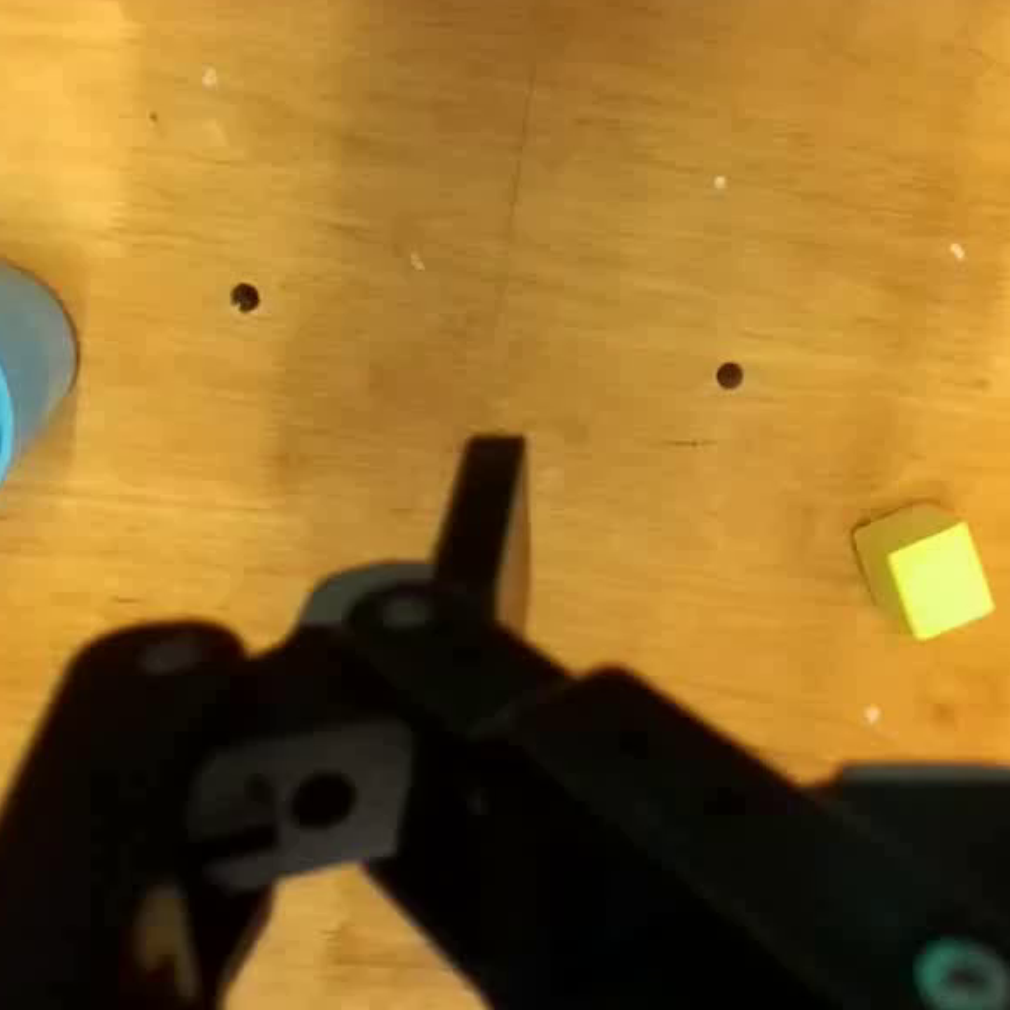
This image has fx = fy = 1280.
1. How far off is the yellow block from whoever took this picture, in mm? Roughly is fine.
430
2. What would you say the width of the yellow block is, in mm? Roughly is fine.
39
